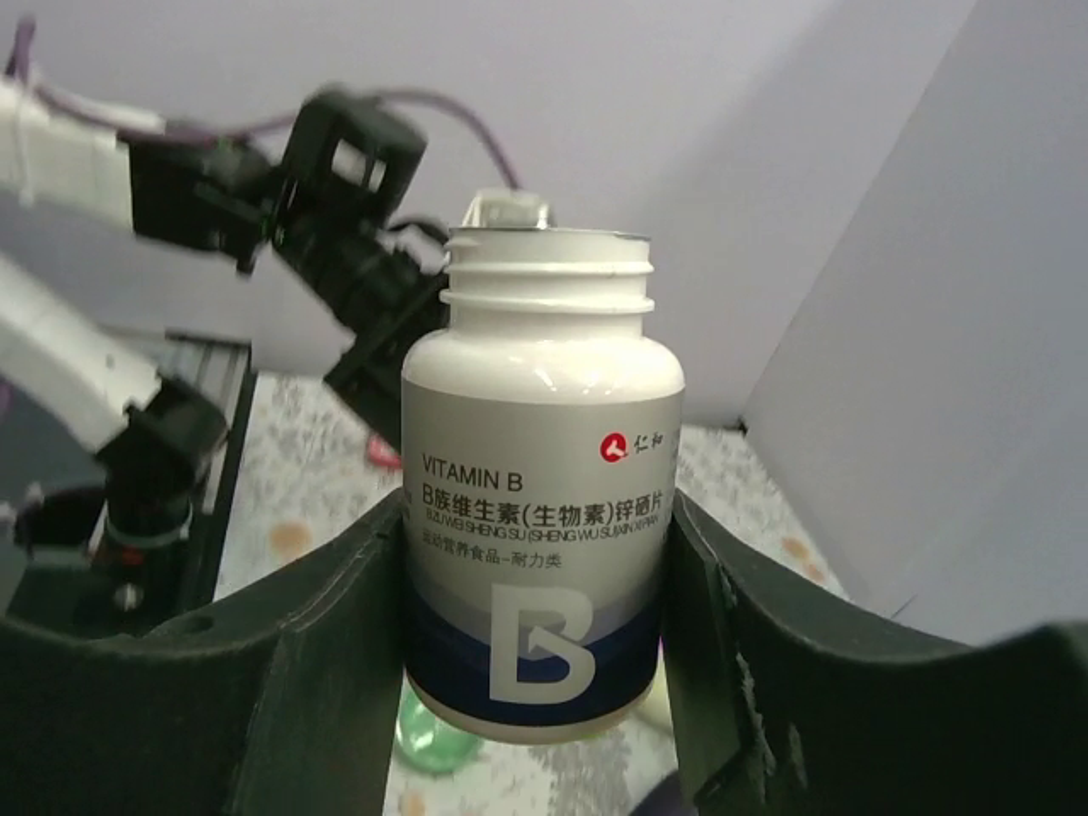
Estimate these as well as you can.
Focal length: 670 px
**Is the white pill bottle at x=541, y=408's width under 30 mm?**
No.

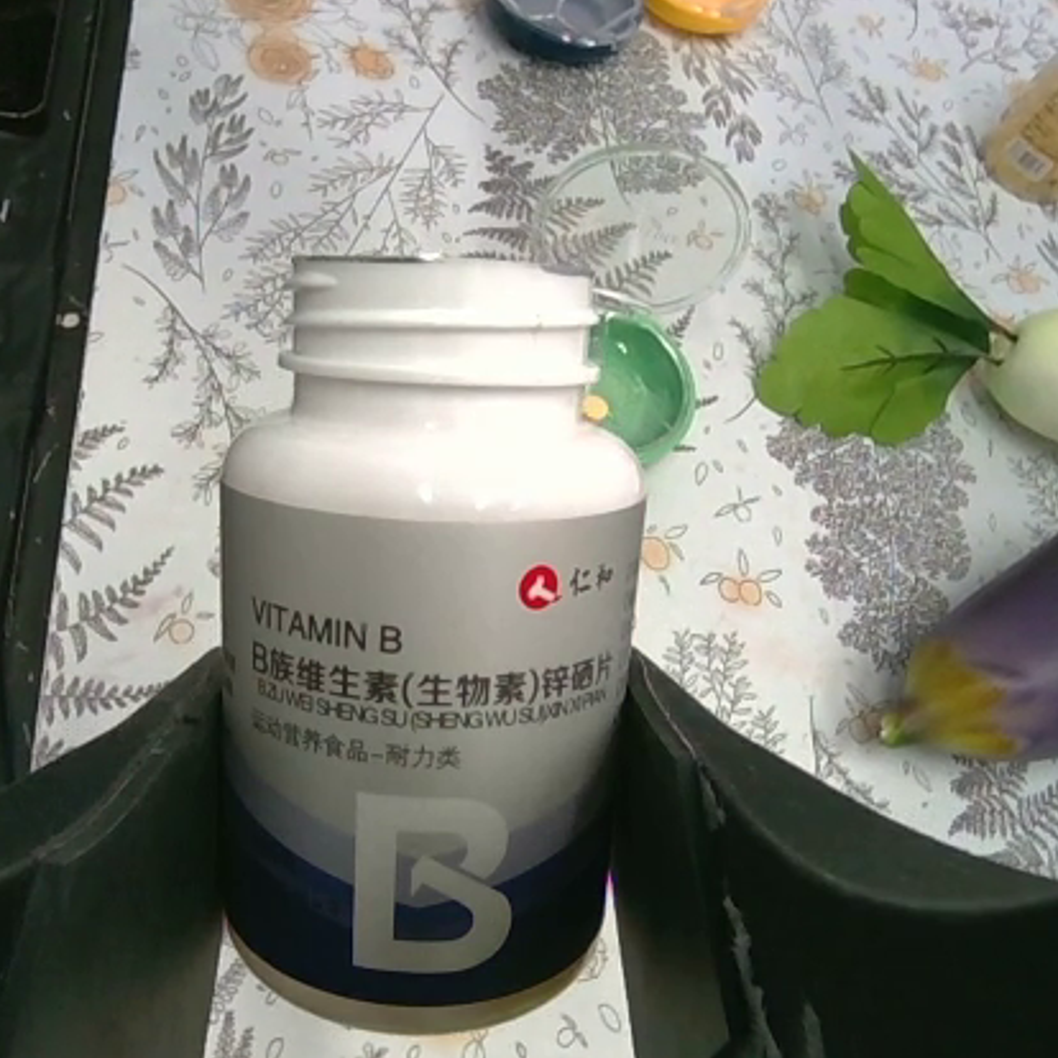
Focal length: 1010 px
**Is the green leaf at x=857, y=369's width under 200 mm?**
Yes.

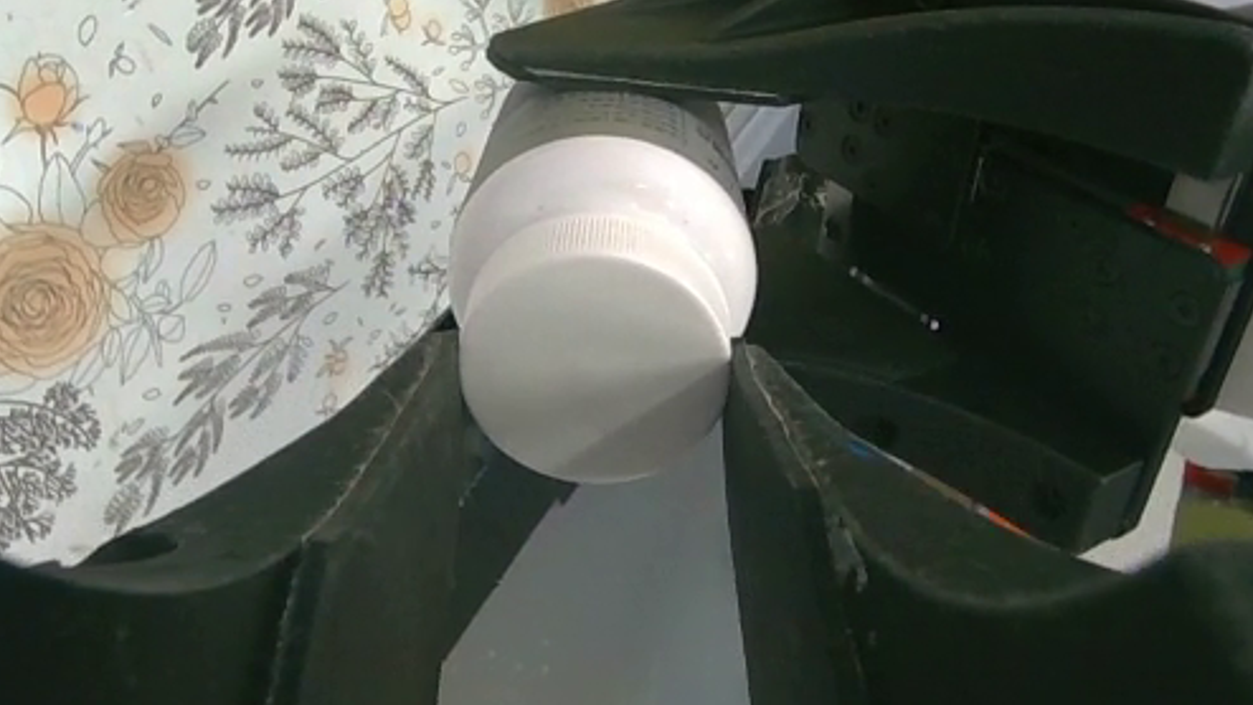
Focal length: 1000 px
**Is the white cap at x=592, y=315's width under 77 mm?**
Yes.

